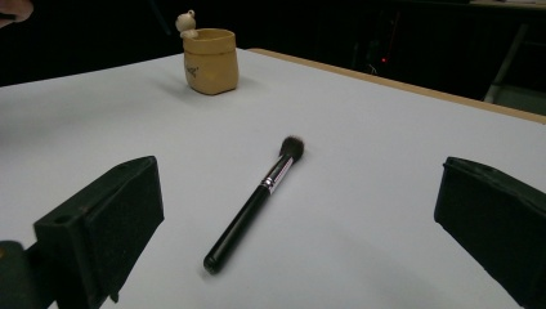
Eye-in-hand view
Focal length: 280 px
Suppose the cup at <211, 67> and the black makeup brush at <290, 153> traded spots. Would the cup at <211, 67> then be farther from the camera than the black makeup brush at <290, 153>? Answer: No
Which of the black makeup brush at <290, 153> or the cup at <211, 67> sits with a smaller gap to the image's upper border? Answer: The cup
